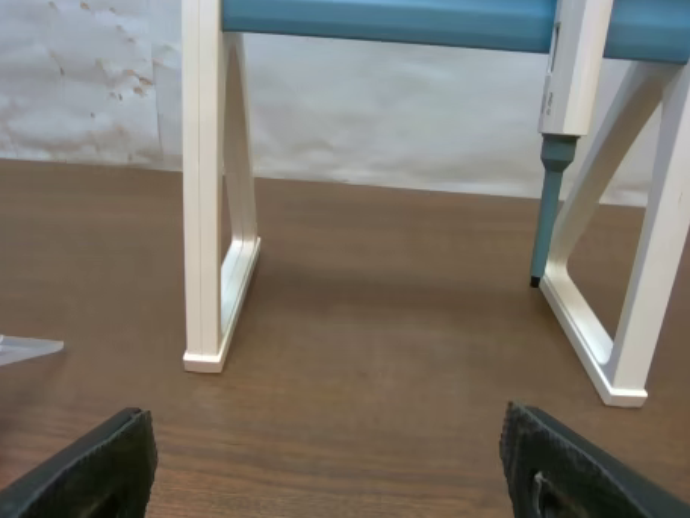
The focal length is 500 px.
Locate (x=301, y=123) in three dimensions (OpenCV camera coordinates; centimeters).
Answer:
(-5.2, -16.3, 59.7)

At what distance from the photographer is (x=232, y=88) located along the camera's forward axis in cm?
34.0

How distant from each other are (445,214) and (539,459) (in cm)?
49.3

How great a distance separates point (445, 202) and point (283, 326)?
11.84 inches

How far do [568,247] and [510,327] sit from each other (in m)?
0.102

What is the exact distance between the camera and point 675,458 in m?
0.307

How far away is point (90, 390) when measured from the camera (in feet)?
1.038

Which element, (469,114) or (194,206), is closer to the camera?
(194,206)

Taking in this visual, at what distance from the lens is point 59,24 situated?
548mm

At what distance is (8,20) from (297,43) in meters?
0.329

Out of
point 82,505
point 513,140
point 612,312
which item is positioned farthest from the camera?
point 513,140

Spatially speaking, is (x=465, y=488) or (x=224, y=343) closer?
(x=465, y=488)

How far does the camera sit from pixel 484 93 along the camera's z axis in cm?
57.7

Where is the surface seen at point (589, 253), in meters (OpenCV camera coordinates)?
(0.252, -0.006, 0.519)

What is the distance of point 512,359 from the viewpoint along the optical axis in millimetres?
373

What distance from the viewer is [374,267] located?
1.533 ft

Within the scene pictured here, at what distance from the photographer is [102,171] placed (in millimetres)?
606

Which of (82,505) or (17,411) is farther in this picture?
(17,411)

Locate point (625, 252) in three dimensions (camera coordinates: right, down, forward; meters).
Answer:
(0.294, -0.007, 0.527)

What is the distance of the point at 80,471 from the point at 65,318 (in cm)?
34.2

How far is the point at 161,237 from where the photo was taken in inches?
19.14

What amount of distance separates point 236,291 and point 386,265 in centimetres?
14.8

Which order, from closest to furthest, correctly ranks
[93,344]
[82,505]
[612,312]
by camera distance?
[82,505]
[93,344]
[612,312]
